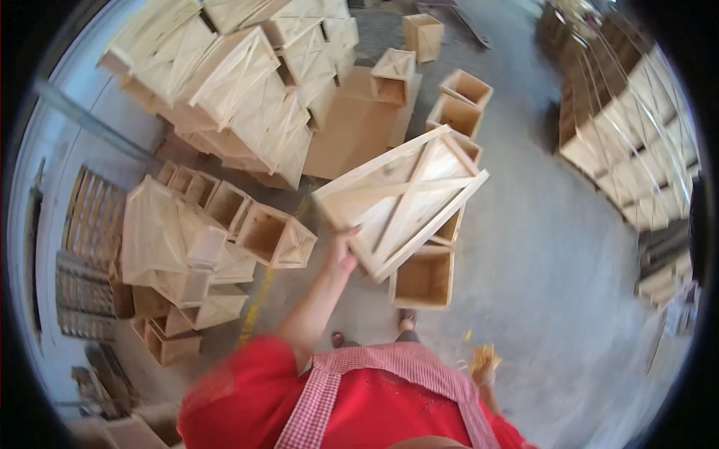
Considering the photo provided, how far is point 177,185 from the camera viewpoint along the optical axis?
1.124m

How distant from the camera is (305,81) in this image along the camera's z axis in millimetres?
1054

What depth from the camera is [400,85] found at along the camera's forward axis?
1.352 metres

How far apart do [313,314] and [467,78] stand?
4.503 ft

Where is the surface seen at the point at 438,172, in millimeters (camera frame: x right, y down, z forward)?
(219, -149, 570)

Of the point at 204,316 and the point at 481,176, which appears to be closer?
the point at 481,176

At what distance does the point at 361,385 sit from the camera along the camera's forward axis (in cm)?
22.1

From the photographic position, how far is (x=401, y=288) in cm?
130.7

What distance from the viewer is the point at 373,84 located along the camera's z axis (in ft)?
4.336

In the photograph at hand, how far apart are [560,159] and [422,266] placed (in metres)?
1.336

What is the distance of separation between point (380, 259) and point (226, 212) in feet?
3.017

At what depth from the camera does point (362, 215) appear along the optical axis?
1.684ft

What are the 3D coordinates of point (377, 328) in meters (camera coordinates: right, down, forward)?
(0.117, 0.529, 1.141)

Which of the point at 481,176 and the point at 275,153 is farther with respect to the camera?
the point at 275,153

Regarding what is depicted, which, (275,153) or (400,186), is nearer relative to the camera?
(400,186)

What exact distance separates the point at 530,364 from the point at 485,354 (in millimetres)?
1100

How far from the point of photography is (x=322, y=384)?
20.6cm

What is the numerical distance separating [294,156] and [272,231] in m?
0.457

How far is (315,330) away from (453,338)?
1.037 meters

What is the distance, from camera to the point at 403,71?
1232mm

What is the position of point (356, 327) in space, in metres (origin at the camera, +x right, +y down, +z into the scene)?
(0.003, 0.538, 1.167)
